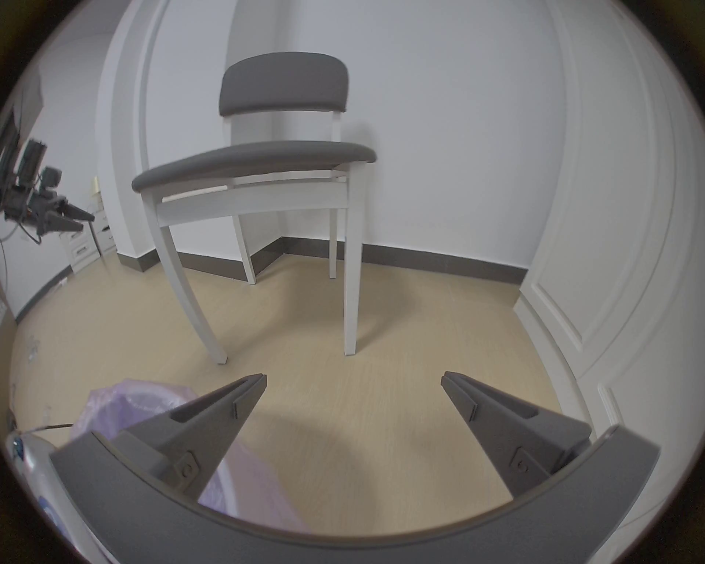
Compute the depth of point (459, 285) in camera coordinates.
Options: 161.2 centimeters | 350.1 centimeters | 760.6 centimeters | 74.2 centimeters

74.2 centimeters

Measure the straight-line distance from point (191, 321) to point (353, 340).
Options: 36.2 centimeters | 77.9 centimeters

36.2 centimeters

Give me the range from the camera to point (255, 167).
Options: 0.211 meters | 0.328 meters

0.211 meters

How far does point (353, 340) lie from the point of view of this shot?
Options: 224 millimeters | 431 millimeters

431 millimeters

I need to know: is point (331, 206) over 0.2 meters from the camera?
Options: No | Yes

Yes

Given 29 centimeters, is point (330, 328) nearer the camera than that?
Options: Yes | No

No

